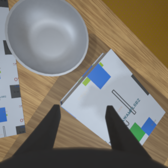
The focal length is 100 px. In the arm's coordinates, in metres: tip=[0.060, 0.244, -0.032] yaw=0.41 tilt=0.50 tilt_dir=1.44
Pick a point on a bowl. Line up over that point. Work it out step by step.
Bowl: at (46, 36)
Going straight down, the gripper lands at: (72, 97)
Offset right in the image: about -0.038 m
Offset up in the image: about 0.095 m
Image right, in the arm's axes = (cos(yaw), sin(yaw)) = (cos(0.41), sin(0.41)) = (0.917, 0.399)
Image up, in the arm's axes = (-sin(yaw), cos(yaw)) = (-0.399, 0.917)
Move = offset right * image right + offset up * image up = -0.038 * (0.917, 0.399) + 0.095 * (-0.399, 0.917) = (-0.073, 0.072) m
New position = tip + move = (0.060, 0.244) + (-0.073, 0.072) = (-0.013, 0.316) m
Distance to move = sqrt((-0.073)^2 + 0.072^2) = 0.103 m
Already lined up (within 0.02 m)? 0.103 >= 0.02, so no
